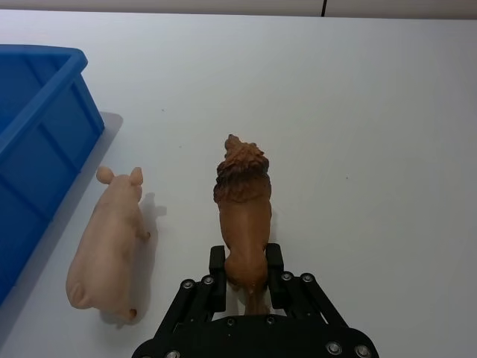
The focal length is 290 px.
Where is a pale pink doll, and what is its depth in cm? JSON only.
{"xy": [107, 242], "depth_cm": 16.3}
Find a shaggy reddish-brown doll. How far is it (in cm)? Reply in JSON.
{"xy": [243, 205], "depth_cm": 16.7}
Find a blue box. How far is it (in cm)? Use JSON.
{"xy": [45, 141], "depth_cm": 21.0}
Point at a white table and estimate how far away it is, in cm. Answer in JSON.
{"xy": [372, 112], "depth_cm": 29.4}
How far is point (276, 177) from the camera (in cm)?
25.0
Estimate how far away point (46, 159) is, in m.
0.21
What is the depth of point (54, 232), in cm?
22.3
